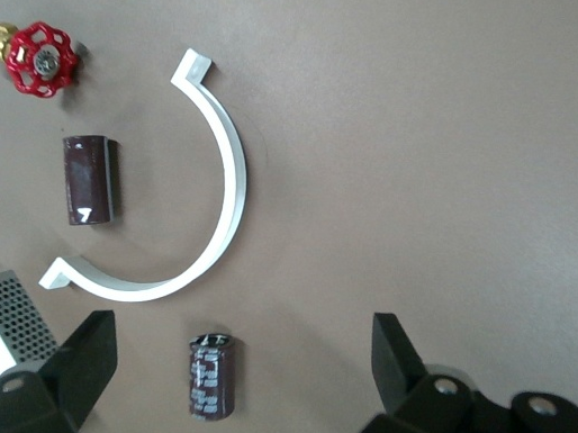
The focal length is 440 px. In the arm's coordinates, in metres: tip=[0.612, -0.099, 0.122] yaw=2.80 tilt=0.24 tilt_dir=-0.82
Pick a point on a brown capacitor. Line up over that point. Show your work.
Brown capacitor: pixel (214, 349)
Going straight down, the gripper lands at: (297, 268)
Gap right in the image ≈ -0.052 m
Gap up in the image ≈ -0.049 m
Image right, in the arm's axes = (cos(yaw), sin(yaw)) = (cos(2.80), sin(2.80)) = (-0.942, 0.335)
Image up, in the arm's axes = (-sin(yaw), cos(yaw)) = (-0.335, -0.942)
Move = gap right * image right + gap up * image up = -0.052 * (-0.942, 0.335) + (-0.049) * (-0.335, -0.942) = (0.065, 0.029) m
Target = tip + move = (0.612, -0.099) + (0.065, 0.029) = (0.677, -0.070) m
Distance to move = sqrt(0.065^2 + 0.029^2) = 0.071 m
Lined up before moving (within 0.02 m)? 0.071 >= 0.02, so no
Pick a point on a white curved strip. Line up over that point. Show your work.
White curved strip: pixel (69, 270)
Going straight down, the gripper lands at: (297, 268)
Gap right in the image ≈ -0.157 m
Gap up in the image ≈ -0.002 m
Image right, in the arm's axes = (cos(yaw), sin(yaw)) = (cos(2.80), sin(2.80)) = (-0.942, 0.335)
Image up, in the arm's axes = (-sin(yaw), cos(yaw)) = (-0.335, -0.942)
Move = gap right * image right + gap up * image up = -0.157 * (-0.942, 0.335) + (-0.002) * (-0.335, -0.942) = (0.149, -0.051) m
Target = tip + move = (0.612, -0.099) + (0.149, -0.051) = (0.761, -0.150) m
Distance to move = sqrt(0.149^2 + (-0.051)^2) = 0.157 m
Lined up before moving (within 0.02 m)? 0.157 >= 0.02, so no
